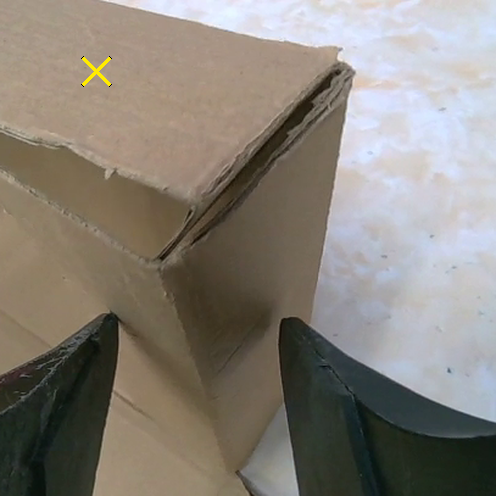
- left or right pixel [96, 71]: Left.
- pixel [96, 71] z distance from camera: 11 cm.
